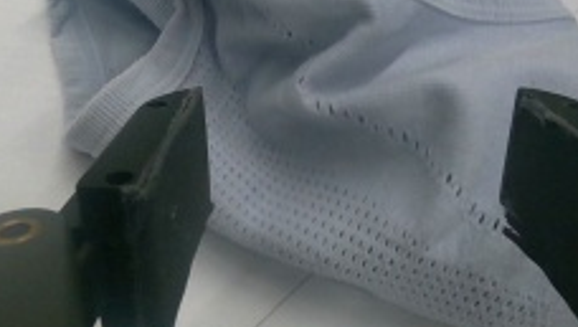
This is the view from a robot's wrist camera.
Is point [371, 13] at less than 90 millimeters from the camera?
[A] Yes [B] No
[B] No

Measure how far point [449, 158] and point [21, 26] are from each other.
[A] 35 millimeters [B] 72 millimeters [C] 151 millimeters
[C] 151 millimeters

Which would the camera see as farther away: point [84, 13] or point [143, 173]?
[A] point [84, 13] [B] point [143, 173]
[A] point [84, 13]

